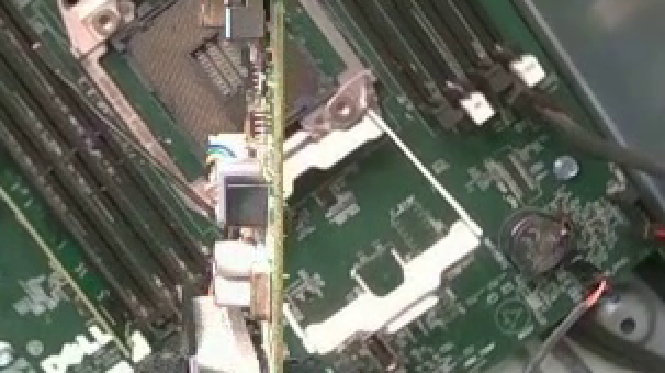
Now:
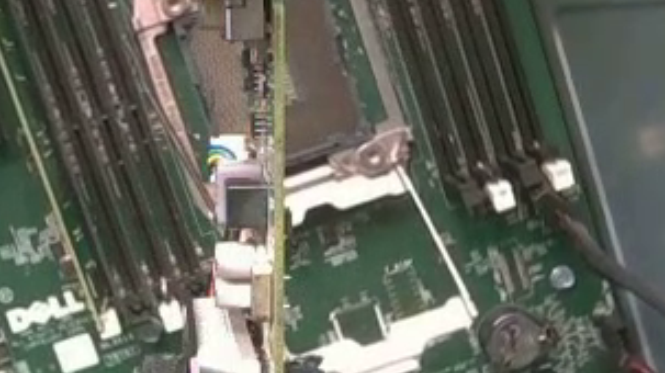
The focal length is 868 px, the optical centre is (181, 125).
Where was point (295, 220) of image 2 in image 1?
[285, 193]
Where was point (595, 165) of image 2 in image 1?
[563, 50]
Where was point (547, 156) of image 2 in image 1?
[511, 56]
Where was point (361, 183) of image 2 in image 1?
[338, 138]
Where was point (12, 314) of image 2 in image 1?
[46, 364]
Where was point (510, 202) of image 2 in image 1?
[488, 112]
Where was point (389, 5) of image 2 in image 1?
out of view
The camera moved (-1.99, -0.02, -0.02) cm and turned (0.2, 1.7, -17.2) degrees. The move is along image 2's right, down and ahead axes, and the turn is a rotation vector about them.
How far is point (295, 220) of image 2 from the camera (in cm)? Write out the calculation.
Same point in image 1: (285, 193)
Lens distortion: small
Without the rotation = (285, 193) rotated by (-0.2, -1.7, 17.2) degrees = (234, 220)
Parallax in x = 234 - 295 = -61 px
Pixels from centre = 234 - 181 = 53 px
Depth = (focal length · move right - pixels from centre · move ahead) / parallax = (868 · (-1.99) - 53 · (-0.02)) / (-61) = (-1727.32 - (-1.06)) / (-61) = -1726.26 / (-61) = 28.3 cm
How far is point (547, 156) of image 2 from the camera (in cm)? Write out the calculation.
Same point in image 1: (511, 56)
Lens distortion: small
Without the rotation = (511, 56) rotated by (-0.2, -1.7, 17.2) degrees = (487, 155)
Parallax in x = 487 - 547 = -60 px
Pixels from centre = 487 - 181 = 306 px
Depth = (focal length · move right - pixels from centre · move ahead) / parallax = (868 · (-1.99) - 306 · (-0.02)) / (-60) = (-1727.32 - (-6.12)) / (-60) = -1721.2 / (-60) = 28.7 cm
